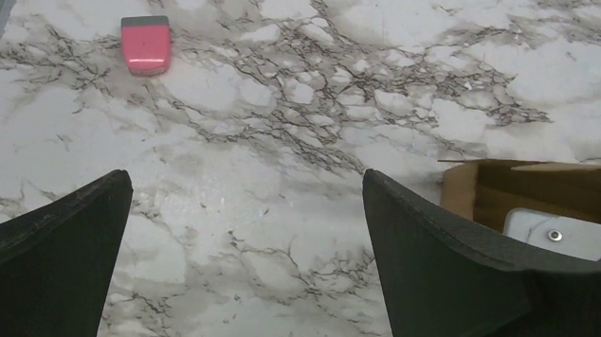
With a left-right mirroring error, which side of the gripper would the pink eraser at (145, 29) show up on in the camera image, right or left? right
If you swept your gaze across the photo from one side edge to the other, which edge, right or left, should you start from to reach the pink eraser as late as possible? right
Which half of the photo could you skip when looking for the part of the box at (600, 193), left or right? left
